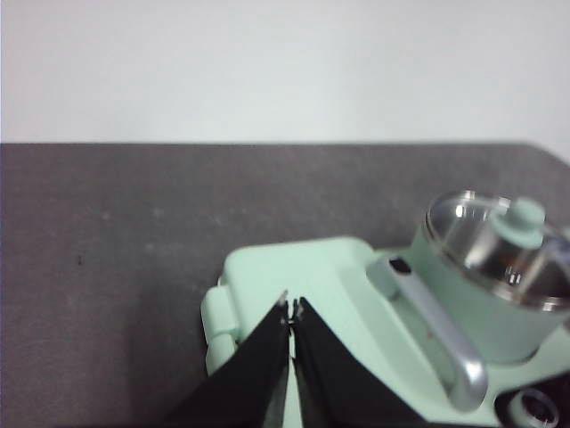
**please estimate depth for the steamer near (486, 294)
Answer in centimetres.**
approximately 34.6 cm

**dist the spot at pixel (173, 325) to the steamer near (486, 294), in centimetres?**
approximately 30.2 cm

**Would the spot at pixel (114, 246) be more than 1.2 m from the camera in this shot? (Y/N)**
N

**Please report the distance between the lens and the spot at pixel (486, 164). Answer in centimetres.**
approximately 88.2 cm

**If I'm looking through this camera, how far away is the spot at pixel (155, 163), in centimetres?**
approximately 65.8 cm

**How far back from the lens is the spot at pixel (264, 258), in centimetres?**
approximately 39.6 cm

